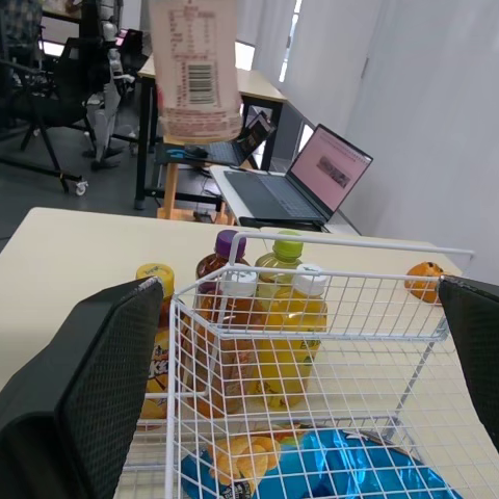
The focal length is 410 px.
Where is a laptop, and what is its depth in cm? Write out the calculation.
Position in the image: (306, 194)
Edges: (250, 210), (364, 153)
Apparent size = sqrt((364 - 250)**2 + (210 - 153)**2) = 127 px
Real size ~ 36.7 cm
Depth = focal length * real size / apparent size = 410 * 36.7 / 127 = 118.5 cm
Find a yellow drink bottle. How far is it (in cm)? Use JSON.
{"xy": [298, 309], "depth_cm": 36.0}
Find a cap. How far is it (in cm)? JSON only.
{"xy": [310, 285], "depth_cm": 34.6}
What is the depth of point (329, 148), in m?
1.268
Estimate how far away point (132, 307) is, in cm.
8.0
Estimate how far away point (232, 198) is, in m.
1.153
